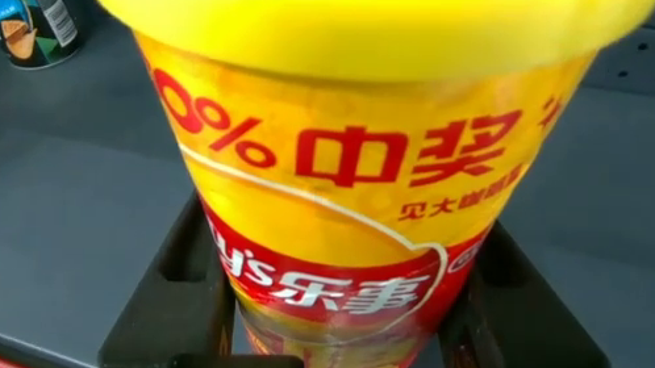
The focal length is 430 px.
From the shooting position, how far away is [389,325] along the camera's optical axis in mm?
83

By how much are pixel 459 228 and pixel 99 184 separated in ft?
0.91

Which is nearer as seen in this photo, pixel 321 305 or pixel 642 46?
pixel 321 305

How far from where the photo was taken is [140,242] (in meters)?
0.25

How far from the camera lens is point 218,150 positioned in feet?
0.17

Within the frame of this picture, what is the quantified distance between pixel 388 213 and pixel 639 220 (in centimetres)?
28.5

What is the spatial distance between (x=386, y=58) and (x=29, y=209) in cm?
30.2

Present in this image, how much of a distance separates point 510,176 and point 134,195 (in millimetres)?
262

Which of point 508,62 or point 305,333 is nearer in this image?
point 508,62

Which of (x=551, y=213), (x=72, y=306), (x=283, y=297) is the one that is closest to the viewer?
(x=283, y=297)

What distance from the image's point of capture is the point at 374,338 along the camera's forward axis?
86mm

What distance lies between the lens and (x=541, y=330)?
78 mm

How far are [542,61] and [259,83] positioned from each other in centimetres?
2.7

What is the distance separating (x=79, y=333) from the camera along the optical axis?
0.22 m

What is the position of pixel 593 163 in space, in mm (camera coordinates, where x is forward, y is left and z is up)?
(305, -179, 14)

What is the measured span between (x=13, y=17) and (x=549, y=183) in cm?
41.3

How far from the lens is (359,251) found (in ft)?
0.20

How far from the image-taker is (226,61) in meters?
0.04

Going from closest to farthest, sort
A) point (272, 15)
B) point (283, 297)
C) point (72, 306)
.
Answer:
1. point (272, 15)
2. point (283, 297)
3. point (72, 306)

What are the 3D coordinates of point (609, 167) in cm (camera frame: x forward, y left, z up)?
(30.3, -18.7, 1.1)

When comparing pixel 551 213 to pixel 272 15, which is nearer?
pixel 272 15

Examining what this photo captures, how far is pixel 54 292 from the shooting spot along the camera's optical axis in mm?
230

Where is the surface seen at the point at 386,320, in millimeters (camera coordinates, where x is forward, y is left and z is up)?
(81, -11, -25)
